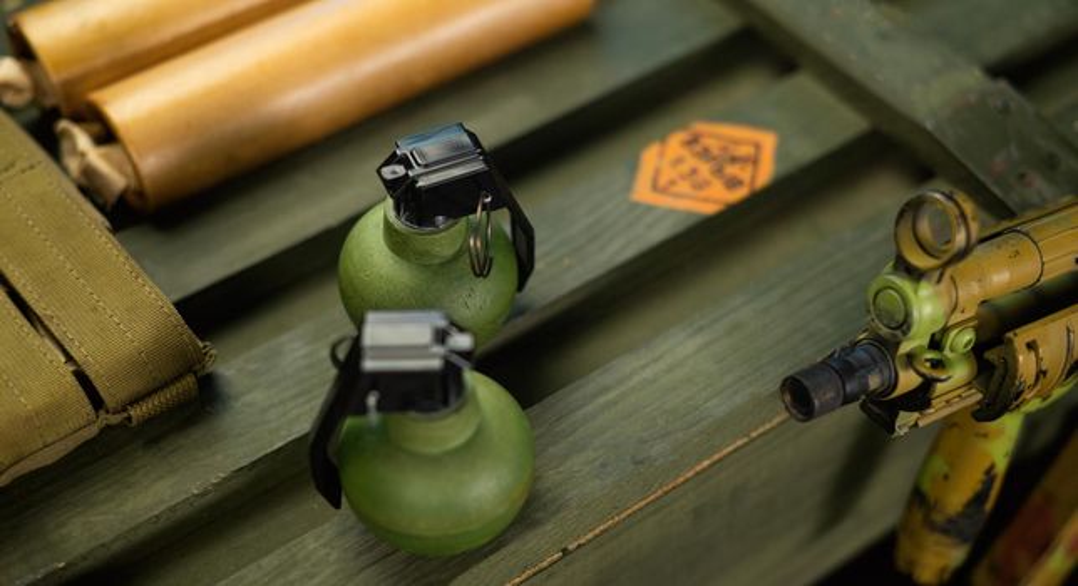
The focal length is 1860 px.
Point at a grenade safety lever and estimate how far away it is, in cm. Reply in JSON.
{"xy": [389, 380], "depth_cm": 57.7}
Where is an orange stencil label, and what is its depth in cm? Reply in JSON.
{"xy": [705, 166], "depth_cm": 79.4}
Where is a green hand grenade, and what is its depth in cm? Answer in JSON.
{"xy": [420, 437], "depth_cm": 60.1}
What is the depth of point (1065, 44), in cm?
87.4
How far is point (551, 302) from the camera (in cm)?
74.0
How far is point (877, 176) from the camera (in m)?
0.808
